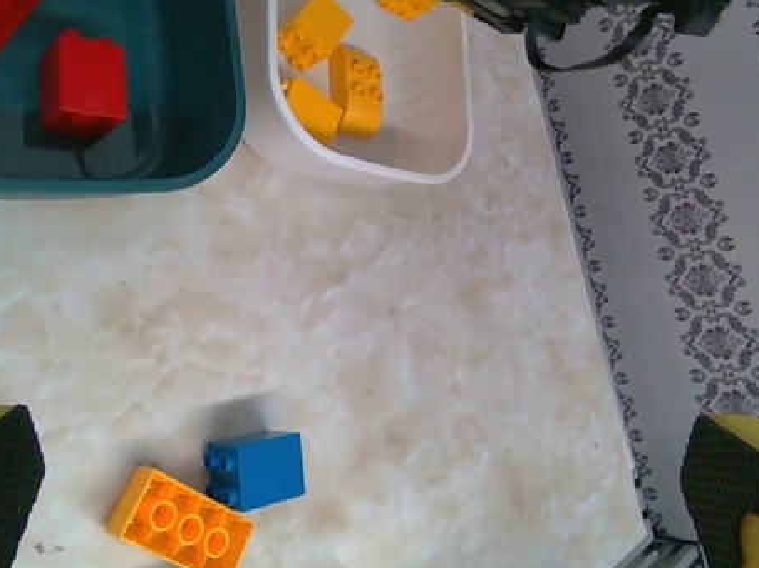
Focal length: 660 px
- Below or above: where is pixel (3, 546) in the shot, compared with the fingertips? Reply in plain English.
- Pixel (3, 546) appears below the fingertips in the shot.
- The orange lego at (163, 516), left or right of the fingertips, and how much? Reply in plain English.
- It comes to 9.2 cm to the left.
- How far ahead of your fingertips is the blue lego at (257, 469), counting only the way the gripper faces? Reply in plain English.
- That'd be 16.7 cm.
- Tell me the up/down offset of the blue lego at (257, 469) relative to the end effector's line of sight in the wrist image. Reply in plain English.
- Estimate: 19.2 cm down.
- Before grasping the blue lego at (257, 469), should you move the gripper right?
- No
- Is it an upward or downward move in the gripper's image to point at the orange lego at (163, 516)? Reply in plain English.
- Camera frame says down.
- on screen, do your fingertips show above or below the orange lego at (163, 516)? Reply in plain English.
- The fingertips appear above the orange lego at (163, 516) in the picture.
